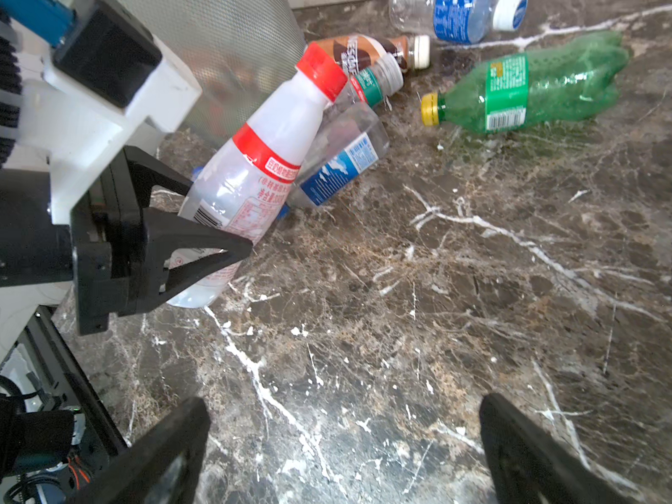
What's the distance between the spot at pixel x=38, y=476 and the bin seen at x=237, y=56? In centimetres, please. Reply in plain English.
As the crow flies, the spot at pixel x=38, y=476 to the bin seen at x=237, y=56 is 58.0 centimetres.
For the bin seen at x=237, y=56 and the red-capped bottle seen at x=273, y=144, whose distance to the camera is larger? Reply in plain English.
Comparing the bin seen at x=237, y=56 with the red-capped bottle seen at x=273, y=144, the object at greater depth is the bin.
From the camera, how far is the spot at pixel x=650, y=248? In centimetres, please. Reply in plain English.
In camera coordinates, the spot at pixel x=650, y=248 has a depth of 20.8 centimetres.
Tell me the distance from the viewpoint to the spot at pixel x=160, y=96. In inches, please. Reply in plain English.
The distance from the camera to the spot at pixel x=160, y=96 is 5.0 inches.
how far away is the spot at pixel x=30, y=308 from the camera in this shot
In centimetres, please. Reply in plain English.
Seen from the camera, the spot at pixel x=30, y=308 lies at a depth of 56.6 centimetres.
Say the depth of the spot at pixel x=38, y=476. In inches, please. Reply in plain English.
The z-distance from the camera to the spot at pixel x=38, y=476 is 15.7 inches.
